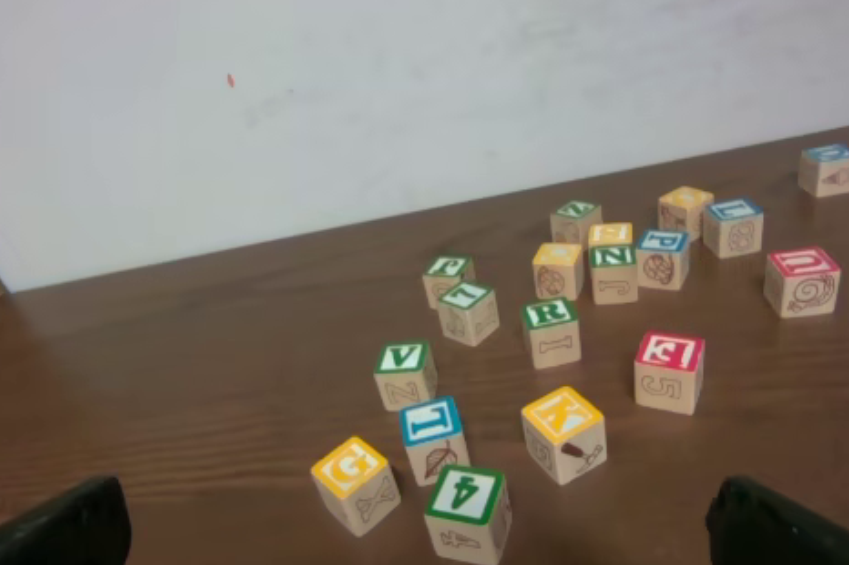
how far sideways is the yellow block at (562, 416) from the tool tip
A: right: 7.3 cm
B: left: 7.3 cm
A
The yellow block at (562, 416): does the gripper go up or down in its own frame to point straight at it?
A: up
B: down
B
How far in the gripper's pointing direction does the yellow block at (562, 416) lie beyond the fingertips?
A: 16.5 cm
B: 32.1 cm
A
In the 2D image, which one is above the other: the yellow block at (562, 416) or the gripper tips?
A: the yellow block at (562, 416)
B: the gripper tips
A
